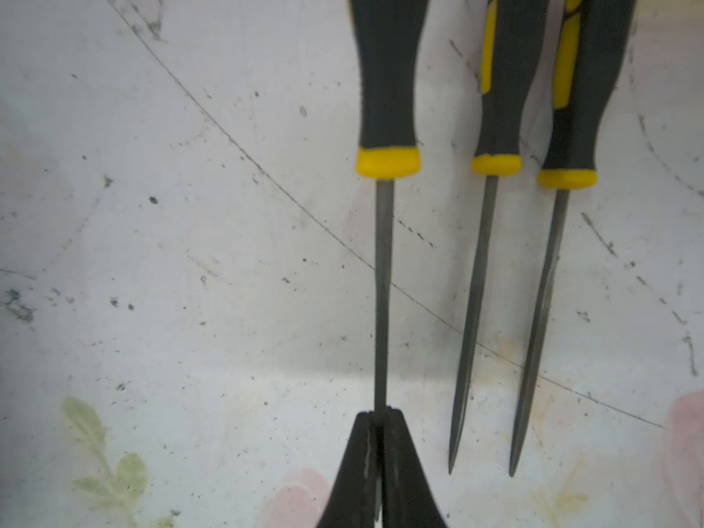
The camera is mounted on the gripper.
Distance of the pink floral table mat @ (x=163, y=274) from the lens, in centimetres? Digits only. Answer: 12.0
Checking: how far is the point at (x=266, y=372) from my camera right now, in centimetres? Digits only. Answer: 12.5
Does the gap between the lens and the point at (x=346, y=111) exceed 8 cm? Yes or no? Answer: Yes
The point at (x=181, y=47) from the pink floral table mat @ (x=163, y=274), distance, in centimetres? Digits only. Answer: 7.5
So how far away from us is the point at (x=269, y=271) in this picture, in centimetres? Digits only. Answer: 11.6
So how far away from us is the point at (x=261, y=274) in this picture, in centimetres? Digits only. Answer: 11.7
